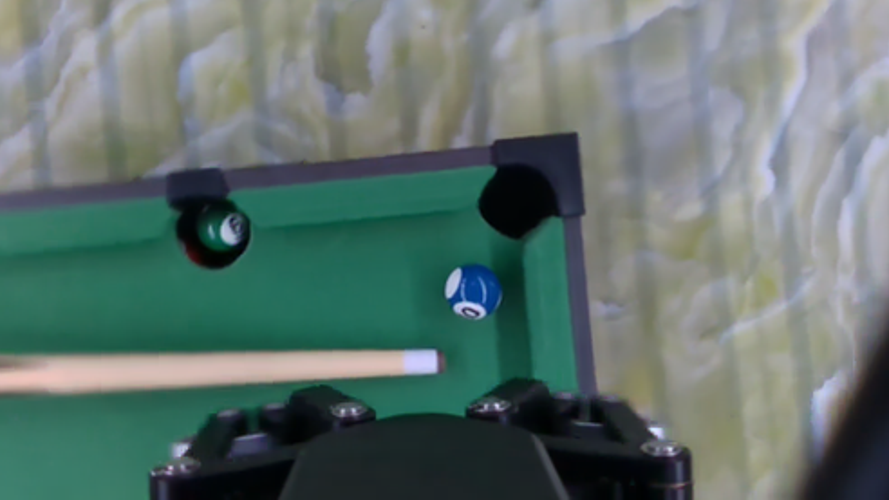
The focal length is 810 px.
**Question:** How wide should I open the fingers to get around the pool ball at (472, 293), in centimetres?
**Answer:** roughly 2.6cm

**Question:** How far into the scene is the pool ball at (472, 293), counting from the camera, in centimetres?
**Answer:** roughly 36.9cm

